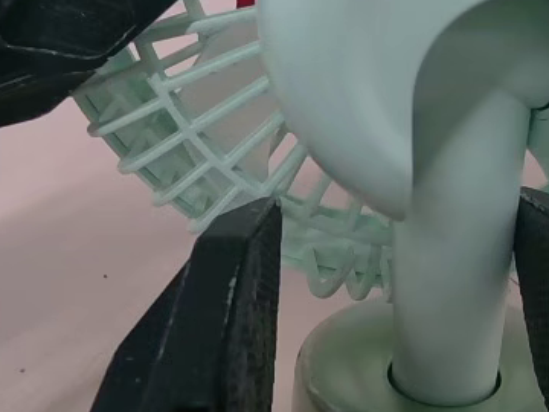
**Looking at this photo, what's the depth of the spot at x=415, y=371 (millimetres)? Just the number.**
105

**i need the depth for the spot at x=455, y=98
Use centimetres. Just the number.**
7.8

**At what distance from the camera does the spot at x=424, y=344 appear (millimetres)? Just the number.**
100

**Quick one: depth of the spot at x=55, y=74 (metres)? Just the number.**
0.087

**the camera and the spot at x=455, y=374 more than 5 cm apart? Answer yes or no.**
Yes

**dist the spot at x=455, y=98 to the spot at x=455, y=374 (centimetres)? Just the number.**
5.0

